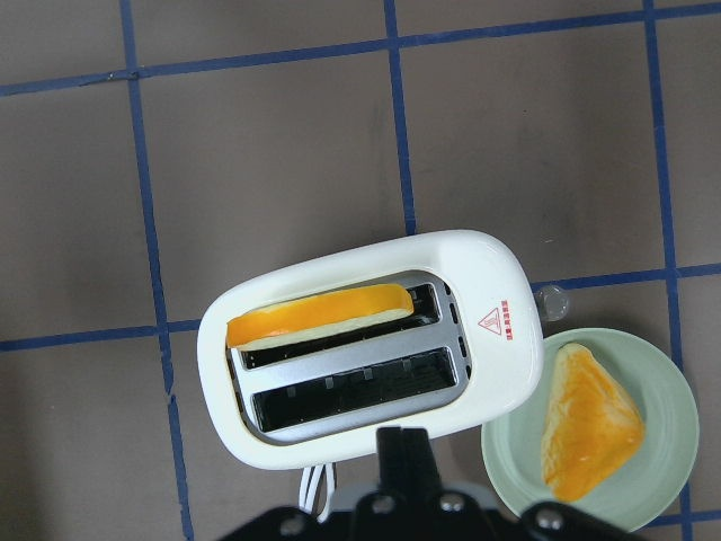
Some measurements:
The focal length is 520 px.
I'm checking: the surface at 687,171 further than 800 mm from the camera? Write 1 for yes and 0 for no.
0
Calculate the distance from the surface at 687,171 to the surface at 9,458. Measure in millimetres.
703
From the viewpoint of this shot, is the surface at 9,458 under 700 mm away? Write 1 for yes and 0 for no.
1
